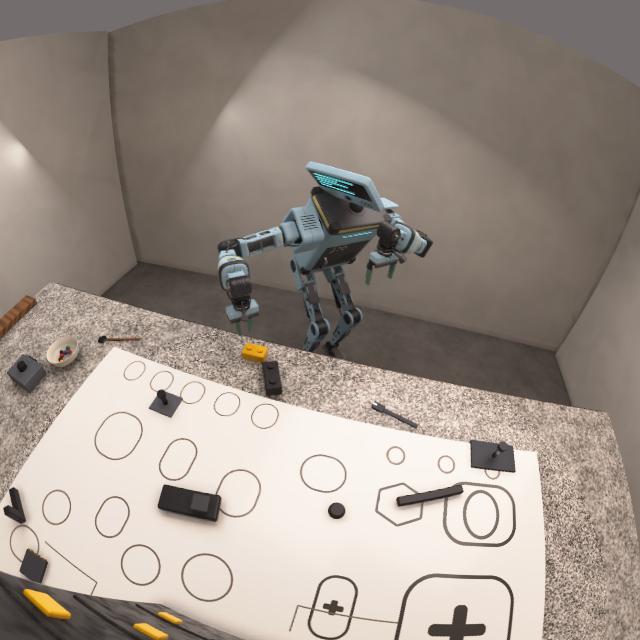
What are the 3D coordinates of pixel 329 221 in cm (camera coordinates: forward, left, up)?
(135.2, -4.1, 42.5)

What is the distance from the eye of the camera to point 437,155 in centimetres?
183.9

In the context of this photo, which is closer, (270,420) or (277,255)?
(270,420)

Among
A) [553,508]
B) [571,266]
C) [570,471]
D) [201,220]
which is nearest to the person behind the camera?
[553,508]

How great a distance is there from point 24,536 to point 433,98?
2.834 m

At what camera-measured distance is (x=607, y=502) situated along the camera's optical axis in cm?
75.1

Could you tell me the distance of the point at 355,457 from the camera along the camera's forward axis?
37.03 inches

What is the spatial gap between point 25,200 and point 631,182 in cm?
439.0

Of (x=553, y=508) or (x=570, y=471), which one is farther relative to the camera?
(x=570, y=471)

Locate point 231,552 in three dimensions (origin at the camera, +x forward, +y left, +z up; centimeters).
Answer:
(68.1, 23.4, -61.5)

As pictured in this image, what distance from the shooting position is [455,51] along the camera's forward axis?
1.366 meters

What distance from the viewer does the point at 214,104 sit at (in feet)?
6.329

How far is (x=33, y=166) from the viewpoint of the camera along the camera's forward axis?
149.5 centimetres

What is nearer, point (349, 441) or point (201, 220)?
point (349, 441)

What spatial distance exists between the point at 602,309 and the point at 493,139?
1.540 meters

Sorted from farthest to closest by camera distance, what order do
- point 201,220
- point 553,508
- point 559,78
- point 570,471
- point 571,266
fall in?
1. point 201,220
2. point 571,266
3. point 559,78
4. point 570,471
5. point 553,508

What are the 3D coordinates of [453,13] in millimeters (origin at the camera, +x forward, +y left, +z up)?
(1199, -802, 1842)

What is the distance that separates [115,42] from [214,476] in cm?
324.0

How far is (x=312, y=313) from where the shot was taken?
1.840 m

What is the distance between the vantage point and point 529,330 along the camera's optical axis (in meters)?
2.449

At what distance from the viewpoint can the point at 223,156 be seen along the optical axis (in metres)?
2.191

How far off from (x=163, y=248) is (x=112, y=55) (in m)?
1.984

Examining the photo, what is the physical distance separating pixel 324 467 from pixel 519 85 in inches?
91.12
